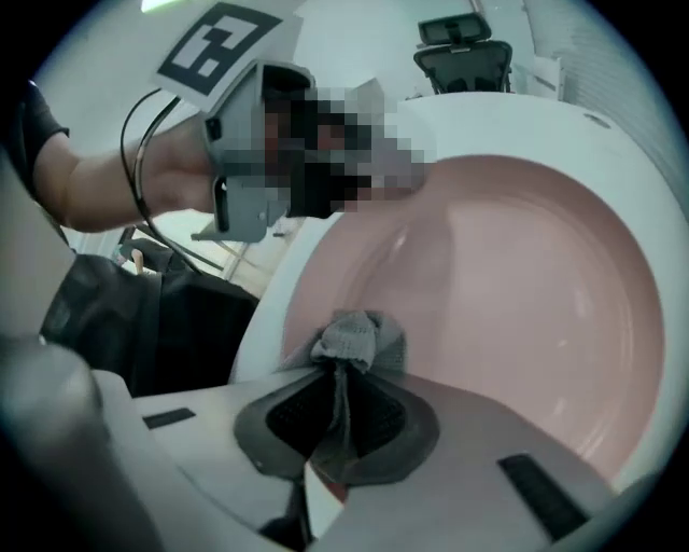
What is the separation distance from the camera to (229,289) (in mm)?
228

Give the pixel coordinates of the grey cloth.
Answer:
(353, 335)

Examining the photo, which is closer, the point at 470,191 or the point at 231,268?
the point at 470,191

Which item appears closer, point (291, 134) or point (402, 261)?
point (291, 134)

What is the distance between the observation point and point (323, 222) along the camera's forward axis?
0.677 ft

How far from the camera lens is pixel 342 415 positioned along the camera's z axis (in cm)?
9.3

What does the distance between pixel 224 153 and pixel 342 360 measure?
141 millimetres

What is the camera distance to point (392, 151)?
89 millimetres

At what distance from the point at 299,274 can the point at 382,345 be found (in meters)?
0.12

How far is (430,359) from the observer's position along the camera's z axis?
9.6 cm

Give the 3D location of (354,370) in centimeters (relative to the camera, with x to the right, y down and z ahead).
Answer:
(0.6, 5.5, 9.1)

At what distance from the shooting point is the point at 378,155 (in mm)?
89

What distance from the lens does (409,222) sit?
0.14 m

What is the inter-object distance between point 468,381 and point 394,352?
0.174 feet

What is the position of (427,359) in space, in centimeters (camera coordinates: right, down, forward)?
(5.7, 5.5, 9.7)

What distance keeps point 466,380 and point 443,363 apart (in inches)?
0.74

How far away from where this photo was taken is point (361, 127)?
0.241 ft

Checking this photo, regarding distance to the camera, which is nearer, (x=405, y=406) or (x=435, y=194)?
(x=405, y=406)
